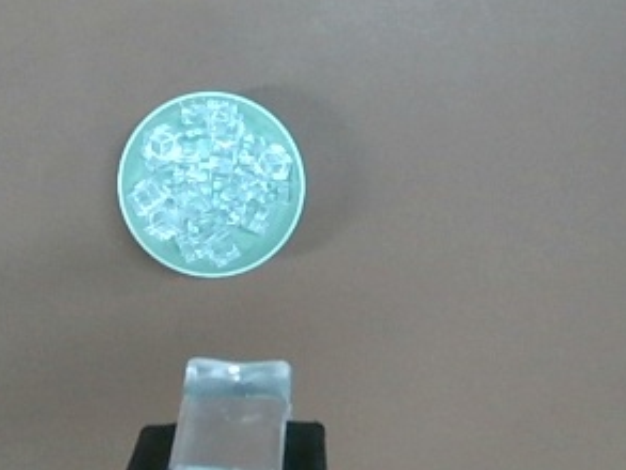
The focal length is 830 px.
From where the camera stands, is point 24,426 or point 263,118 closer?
point 263,118

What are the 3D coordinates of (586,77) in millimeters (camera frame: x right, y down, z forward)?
(210, -121, 636)

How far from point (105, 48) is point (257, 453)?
53.0 cm

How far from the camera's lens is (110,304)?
0.658 metres

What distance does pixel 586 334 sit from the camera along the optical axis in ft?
2.209

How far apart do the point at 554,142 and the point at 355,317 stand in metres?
0.207

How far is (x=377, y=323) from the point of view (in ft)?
2.188

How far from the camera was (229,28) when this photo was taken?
2.039 feet

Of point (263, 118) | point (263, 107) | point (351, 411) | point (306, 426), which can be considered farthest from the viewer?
point (351, 411)

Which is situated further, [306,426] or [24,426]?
[24,426]

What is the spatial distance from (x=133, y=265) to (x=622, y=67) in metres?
0.410

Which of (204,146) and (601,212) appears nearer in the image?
(204,146)

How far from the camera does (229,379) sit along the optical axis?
0.545 ft

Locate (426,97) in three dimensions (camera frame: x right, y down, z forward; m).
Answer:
(0.087, -0.107, 0.635)

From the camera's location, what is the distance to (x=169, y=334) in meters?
0.664

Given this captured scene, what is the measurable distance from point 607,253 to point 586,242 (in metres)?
0.019

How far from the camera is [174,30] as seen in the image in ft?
2.036

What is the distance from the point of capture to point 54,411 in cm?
67.3

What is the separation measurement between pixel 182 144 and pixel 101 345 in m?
0.181

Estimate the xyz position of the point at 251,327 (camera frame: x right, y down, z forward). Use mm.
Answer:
(-50, 73, 665)

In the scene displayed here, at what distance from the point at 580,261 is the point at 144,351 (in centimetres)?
35.3

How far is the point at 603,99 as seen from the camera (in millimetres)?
640

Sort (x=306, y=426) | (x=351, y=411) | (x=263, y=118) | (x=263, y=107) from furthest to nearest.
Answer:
(x=351, y=411), (x=263, y=107), (x=263, y=118), (x=306, y=426)
